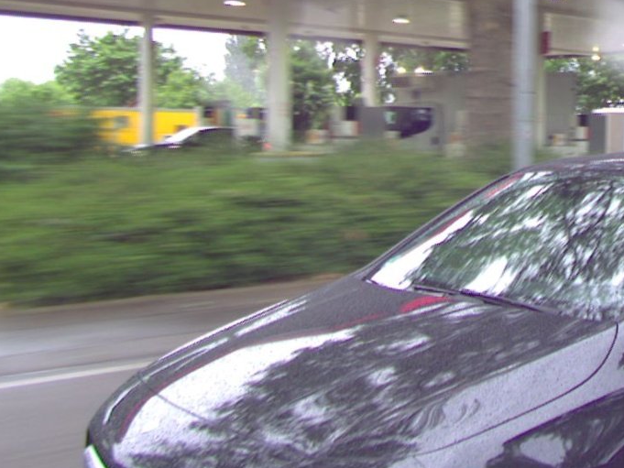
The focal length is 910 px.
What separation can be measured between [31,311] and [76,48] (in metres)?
52.3

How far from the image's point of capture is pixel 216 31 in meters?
33.2

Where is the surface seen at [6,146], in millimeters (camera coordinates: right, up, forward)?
(-3071, 910, 10144)

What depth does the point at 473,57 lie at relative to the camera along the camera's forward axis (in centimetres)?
1502

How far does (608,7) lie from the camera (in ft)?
81.2

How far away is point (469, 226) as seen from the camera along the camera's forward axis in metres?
3.95

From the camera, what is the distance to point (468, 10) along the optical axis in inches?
593

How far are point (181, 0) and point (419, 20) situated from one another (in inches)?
305

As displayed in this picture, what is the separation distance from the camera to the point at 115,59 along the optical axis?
182 ft

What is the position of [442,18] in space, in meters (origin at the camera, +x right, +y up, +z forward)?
(4.20, 6.69, 28.78)

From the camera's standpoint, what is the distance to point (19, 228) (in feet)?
26.2

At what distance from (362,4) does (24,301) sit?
19692mm

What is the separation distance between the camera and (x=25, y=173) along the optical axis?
9905 millimetres

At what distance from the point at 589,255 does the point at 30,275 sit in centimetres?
499

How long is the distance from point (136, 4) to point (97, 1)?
3.40 feet

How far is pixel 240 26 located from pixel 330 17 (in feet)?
15.3

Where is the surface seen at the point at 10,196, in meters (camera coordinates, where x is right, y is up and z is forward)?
(-2.65, 0.35, 8.91)

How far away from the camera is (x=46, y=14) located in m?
30.5
